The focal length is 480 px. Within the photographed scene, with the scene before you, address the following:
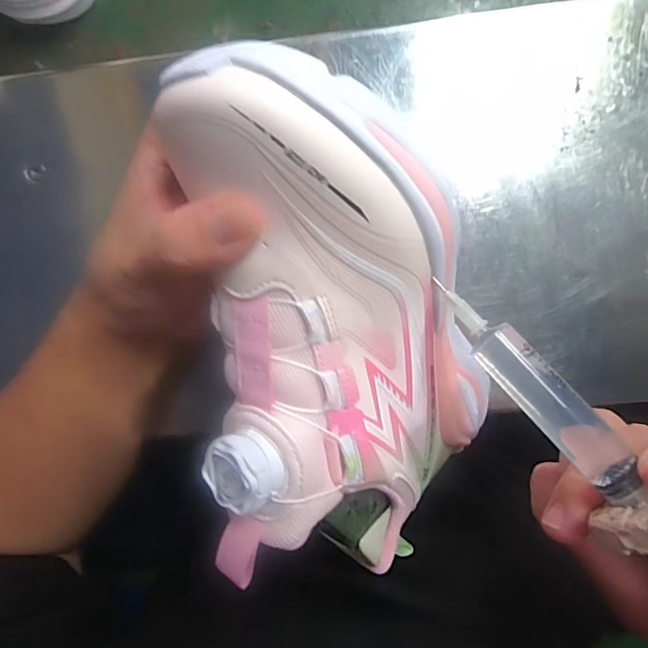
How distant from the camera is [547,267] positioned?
29.5 centimetres

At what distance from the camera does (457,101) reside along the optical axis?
11.13 inches

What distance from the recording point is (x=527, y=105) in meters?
0.281

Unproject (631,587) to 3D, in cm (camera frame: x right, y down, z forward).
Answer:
(13.0, 11.2, 20.8)

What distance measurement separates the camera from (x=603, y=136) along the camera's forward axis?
0.280m

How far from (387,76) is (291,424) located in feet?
0.709

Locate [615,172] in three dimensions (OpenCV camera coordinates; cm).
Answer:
(17.0, -8.9, 28.3)

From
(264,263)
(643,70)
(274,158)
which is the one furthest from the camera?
(643,70)

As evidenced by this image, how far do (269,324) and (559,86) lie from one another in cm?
23.4

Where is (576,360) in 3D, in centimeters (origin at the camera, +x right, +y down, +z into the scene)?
(15.4, 2.2, 29.8)

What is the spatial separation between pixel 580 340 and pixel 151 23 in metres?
0.339

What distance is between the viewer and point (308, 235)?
0.157 m

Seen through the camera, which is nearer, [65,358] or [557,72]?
[65,358]

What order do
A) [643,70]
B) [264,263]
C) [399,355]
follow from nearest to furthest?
[264,263] < [399,355] < [643,70]

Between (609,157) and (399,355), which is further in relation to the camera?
(609,157)

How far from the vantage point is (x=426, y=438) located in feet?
0.711

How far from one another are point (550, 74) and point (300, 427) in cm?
25.0

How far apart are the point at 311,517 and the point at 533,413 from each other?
0.291 ft

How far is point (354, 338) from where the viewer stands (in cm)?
17.5

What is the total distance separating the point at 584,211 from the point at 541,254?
3.4 cm

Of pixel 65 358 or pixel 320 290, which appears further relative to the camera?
pixel 65 358

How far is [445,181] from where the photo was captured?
0.287 m

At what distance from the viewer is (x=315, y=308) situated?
165mm
